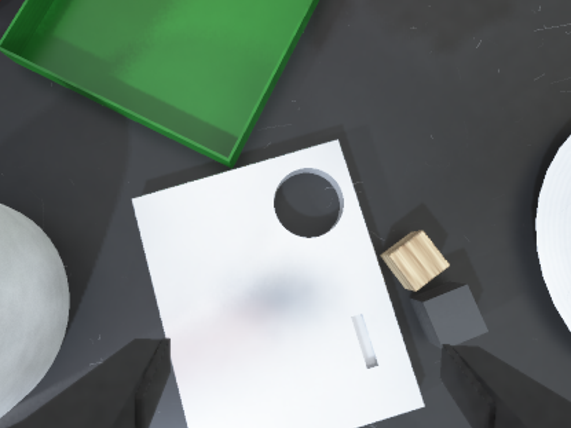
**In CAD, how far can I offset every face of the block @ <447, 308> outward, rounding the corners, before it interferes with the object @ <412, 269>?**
0.7 centimeters

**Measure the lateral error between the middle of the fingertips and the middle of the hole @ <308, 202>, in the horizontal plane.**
6.1 centimeters

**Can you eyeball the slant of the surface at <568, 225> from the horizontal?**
10°

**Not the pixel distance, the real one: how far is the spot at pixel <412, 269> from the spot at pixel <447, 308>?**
3.1 centimeters

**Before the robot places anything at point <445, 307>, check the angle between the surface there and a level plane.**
0°

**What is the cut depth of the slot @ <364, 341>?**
0.7 centimeters

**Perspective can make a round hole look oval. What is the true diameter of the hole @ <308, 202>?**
4.6 centimeters

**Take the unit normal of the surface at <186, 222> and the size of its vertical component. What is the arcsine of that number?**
90°

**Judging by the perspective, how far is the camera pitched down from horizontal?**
85°

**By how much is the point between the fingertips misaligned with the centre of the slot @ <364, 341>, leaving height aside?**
5.6 centimeters

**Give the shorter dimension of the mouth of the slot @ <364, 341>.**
0.7 centimeters

